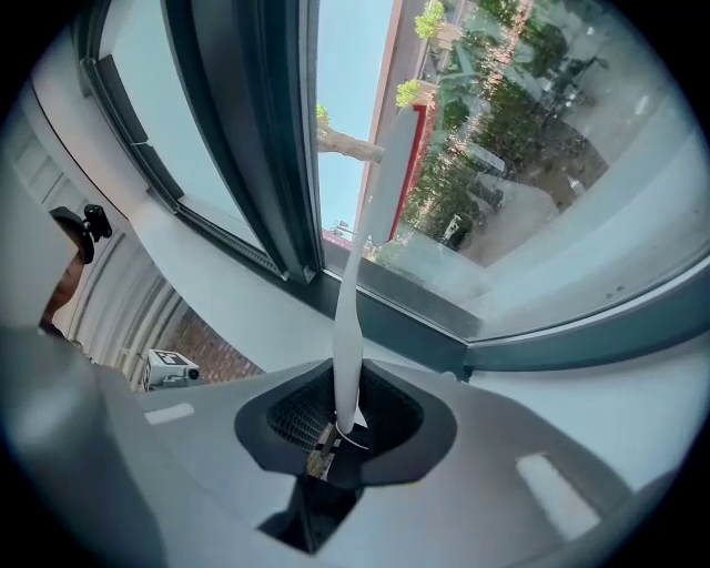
**nearer the camera? the spot at column 302, row 223 or the spot at column 324, row 168**
the spot at column 324, row 168

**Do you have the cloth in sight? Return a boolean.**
false

**Estimate the distance from the camera to the squeegee near column 347, row 321. Answer in inches.**
3.9 inches

